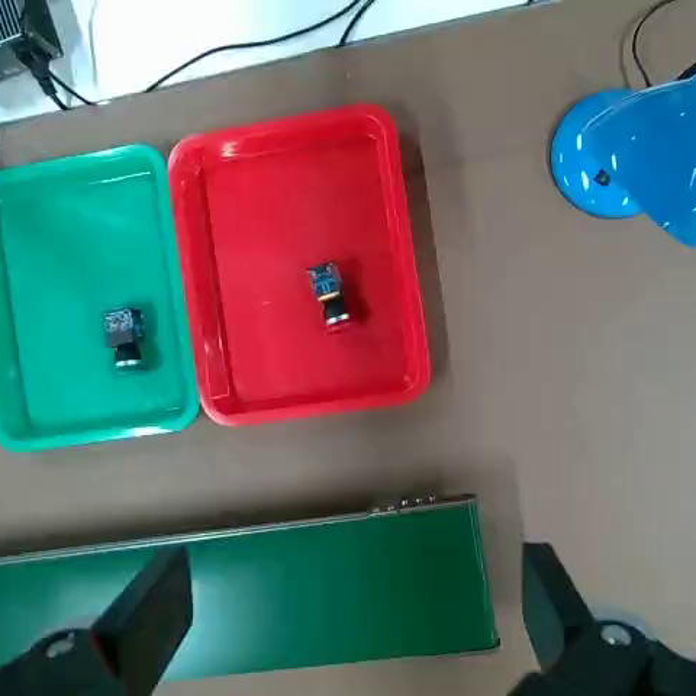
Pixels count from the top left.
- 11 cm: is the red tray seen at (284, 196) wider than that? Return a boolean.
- true
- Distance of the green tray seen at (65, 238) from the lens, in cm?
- 67.7 cm
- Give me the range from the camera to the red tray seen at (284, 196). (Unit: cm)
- 65.1 cm
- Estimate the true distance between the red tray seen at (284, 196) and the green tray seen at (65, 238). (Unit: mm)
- 276 mm
